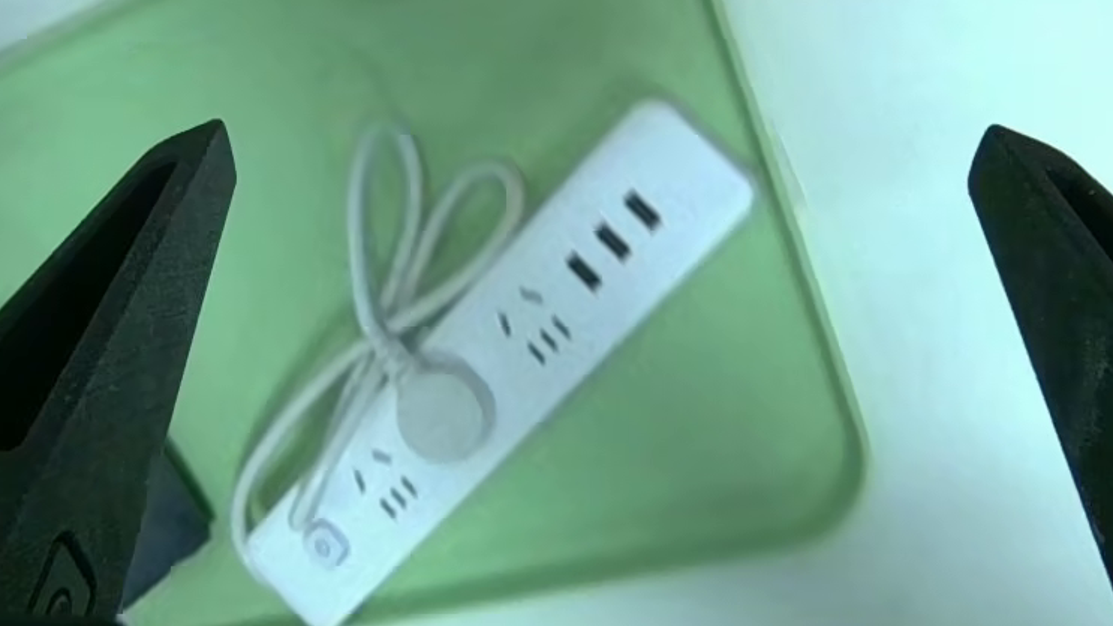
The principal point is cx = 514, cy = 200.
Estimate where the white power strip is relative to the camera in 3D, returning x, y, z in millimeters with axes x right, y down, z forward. 42, 1, 307
